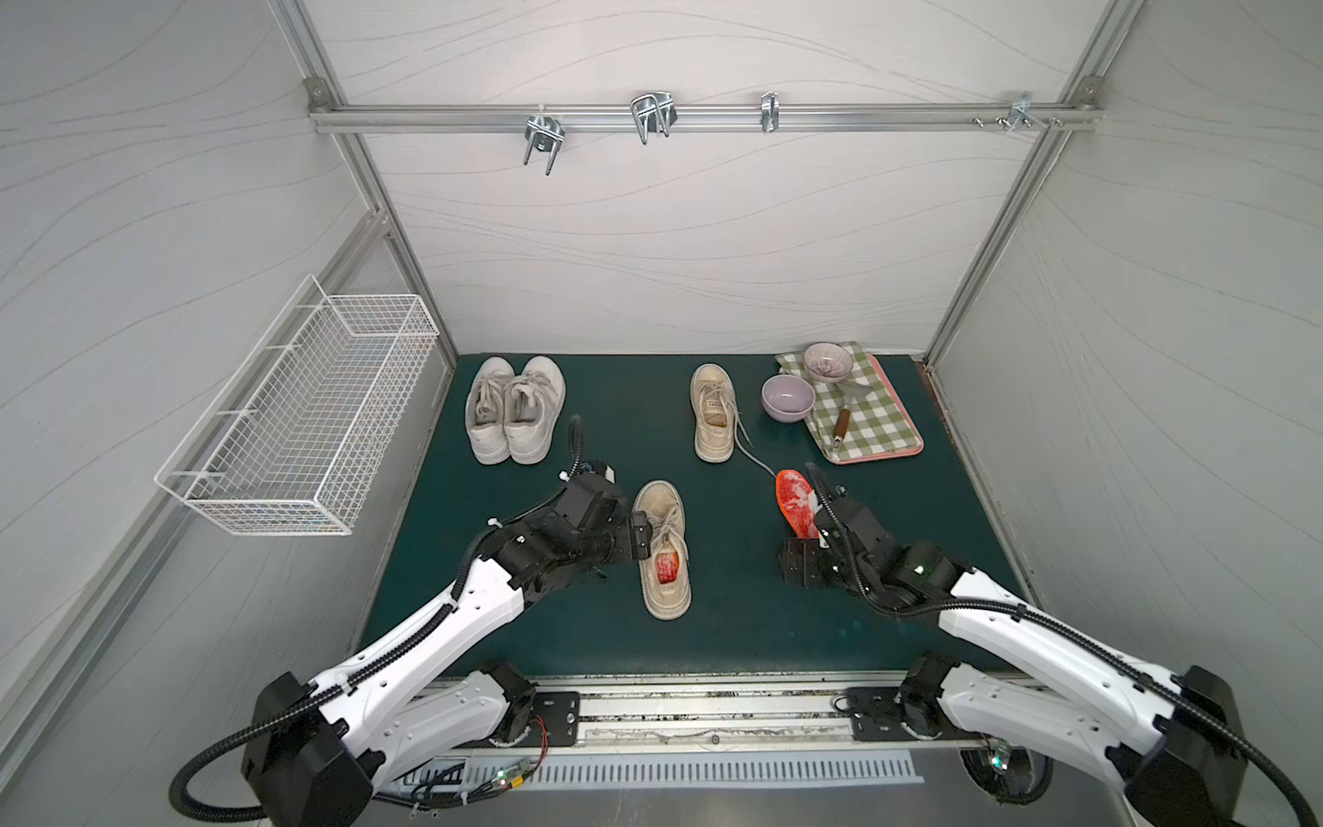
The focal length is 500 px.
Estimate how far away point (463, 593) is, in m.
0.50
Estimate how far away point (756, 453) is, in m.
1.06
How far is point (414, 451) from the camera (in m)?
1.04
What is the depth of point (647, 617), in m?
0.85
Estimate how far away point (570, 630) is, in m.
0.83
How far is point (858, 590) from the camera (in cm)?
59.9
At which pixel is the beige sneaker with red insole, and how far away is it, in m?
(712, 386), 1.079 m
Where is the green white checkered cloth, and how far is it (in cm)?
(866, 427), 109.9 cm
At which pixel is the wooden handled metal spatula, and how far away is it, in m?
(852, 393), 1.136 m
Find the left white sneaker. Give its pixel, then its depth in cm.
(485, 413), 104.0 cm
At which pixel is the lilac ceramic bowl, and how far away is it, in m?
(786, 397), 1.125 m
